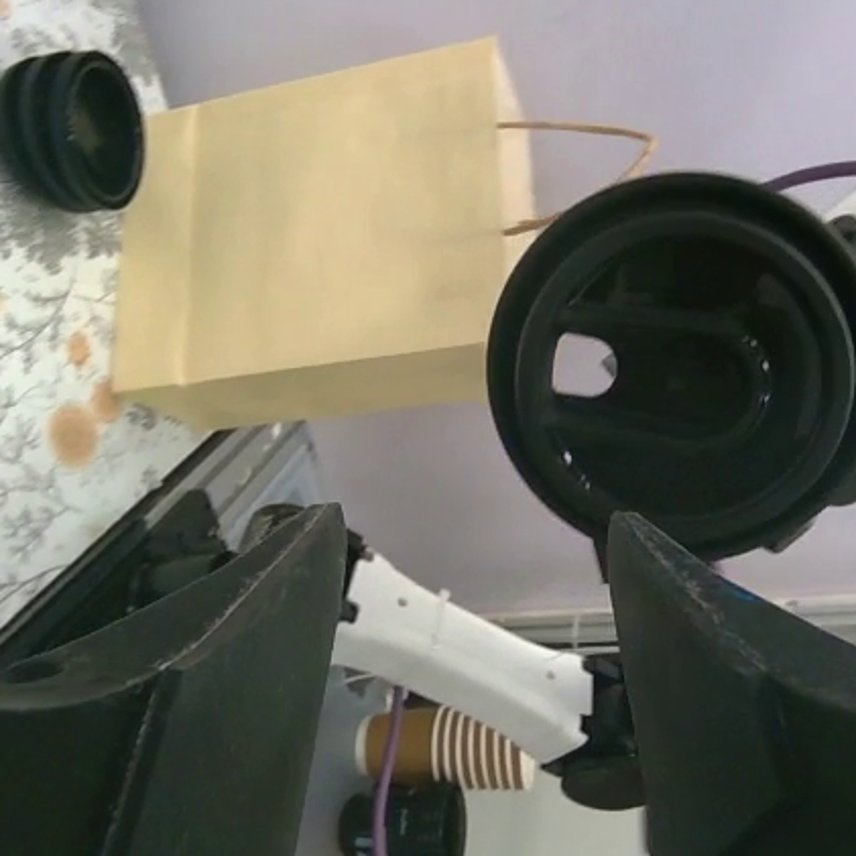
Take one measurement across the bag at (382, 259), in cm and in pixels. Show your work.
Real span ≈ 23.0 cm
Opposite edges: (360, 68), (399, 405)
Span in pixels = √((399 − 360)² + (405 − 68)²) = 339 px
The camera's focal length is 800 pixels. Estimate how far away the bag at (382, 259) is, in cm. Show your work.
Depth = focal length × real span ÷ span in pixels = 800 × 23.0 ÷ 339 = 54.3 cm
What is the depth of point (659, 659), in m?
0.105
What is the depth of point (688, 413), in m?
0.177
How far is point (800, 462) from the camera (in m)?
0.172
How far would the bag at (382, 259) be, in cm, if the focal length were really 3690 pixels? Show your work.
Depth = focal length × real span ÷ span in pixels = 3690 × 23.0 ÷ 339 = 250.4 cm
